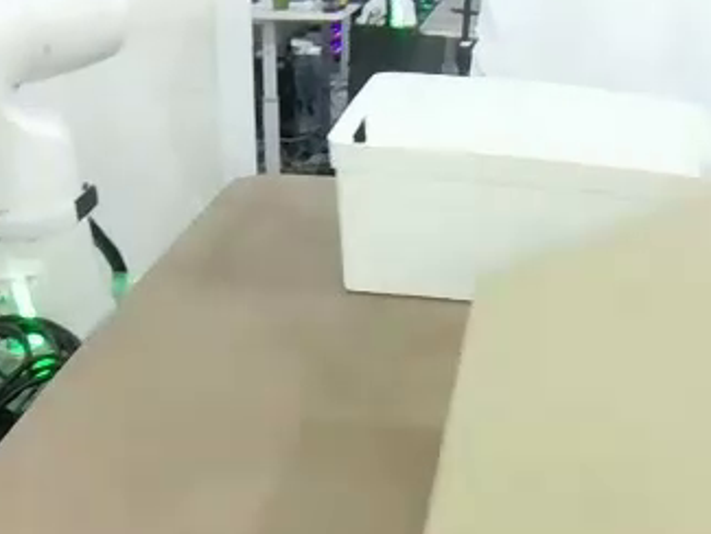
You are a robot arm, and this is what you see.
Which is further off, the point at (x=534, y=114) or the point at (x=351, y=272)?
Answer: the point at (x=534, y=114)
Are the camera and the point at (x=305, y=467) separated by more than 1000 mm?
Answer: nope
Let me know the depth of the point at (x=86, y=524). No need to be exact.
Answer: approximately 459 mm
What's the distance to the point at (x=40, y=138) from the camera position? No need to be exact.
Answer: approximately 774 mm
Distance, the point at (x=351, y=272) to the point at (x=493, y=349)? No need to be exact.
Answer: approximately 315 mm
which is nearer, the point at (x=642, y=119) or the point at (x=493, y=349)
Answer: the point at (x=493, y=349)
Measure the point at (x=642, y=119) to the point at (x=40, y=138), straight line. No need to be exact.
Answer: approximately 632 mm
